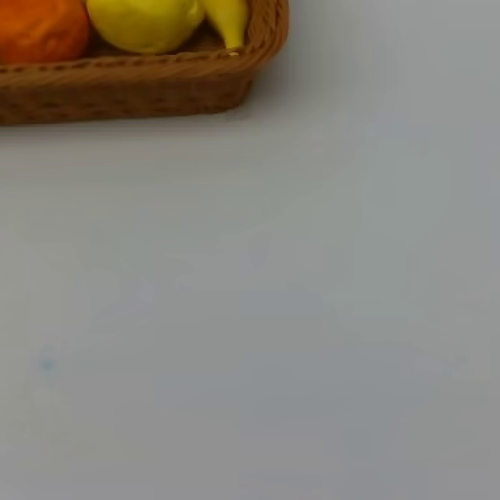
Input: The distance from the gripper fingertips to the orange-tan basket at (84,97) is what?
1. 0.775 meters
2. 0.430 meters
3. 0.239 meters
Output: 2
